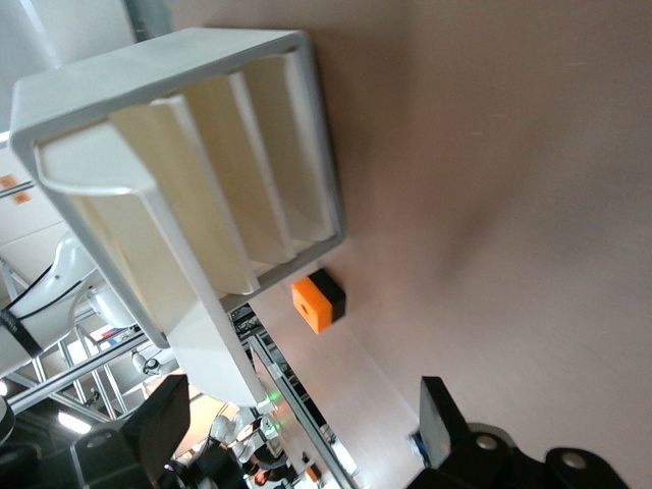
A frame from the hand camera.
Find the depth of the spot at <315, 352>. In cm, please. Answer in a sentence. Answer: The distance between the lens and the spot at <315, 352> is 104.0 centimetres.
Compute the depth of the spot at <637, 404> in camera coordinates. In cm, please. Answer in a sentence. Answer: Along the camera's viewing axis, the spot at <637, 404> is 29.1 centimetres out.
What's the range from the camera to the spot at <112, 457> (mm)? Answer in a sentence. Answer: The distance between the lens and the spot at <112, 457> is 96 millimetres.
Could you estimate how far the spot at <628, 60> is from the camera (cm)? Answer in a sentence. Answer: The spot at <628, 60> appears at a camera distance of 20.1 centimetres.
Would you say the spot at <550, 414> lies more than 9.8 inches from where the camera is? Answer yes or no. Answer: Yes
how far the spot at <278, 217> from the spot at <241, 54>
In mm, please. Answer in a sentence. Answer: As the crow flies, the spot at <278, 217> to the spot at <241, 54> is 192 millimetres.
